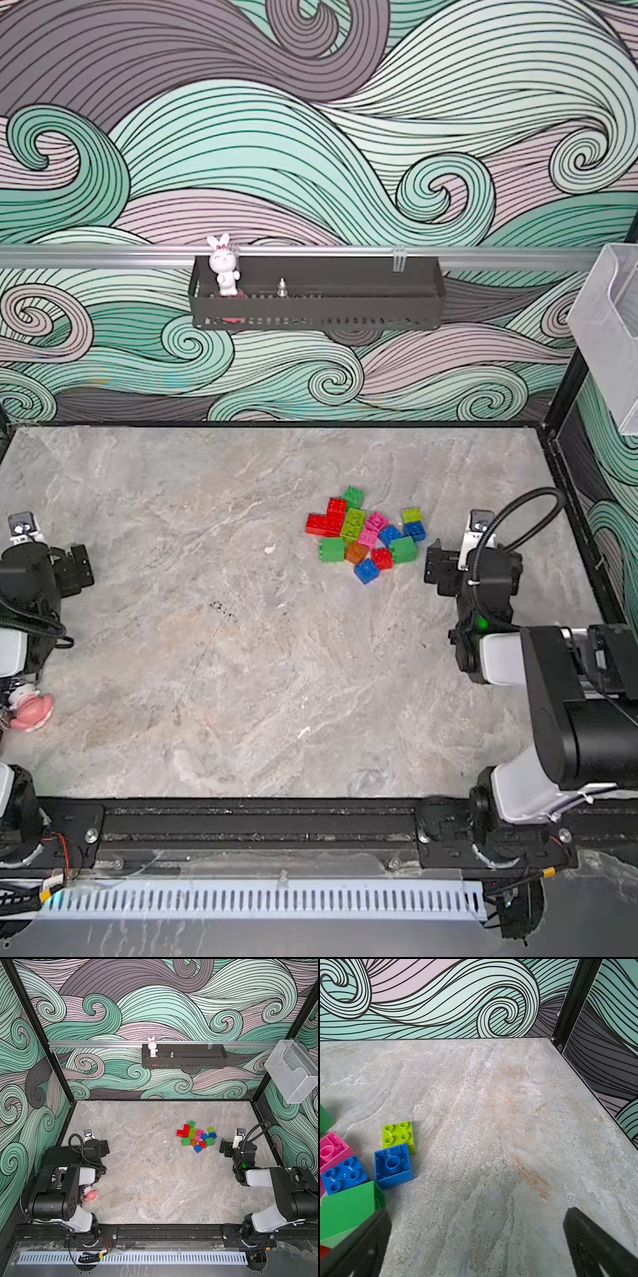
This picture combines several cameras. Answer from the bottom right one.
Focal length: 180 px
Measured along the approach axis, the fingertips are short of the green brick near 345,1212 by 3 centimetres.
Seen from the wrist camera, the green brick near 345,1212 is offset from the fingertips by 10 centimetres left.
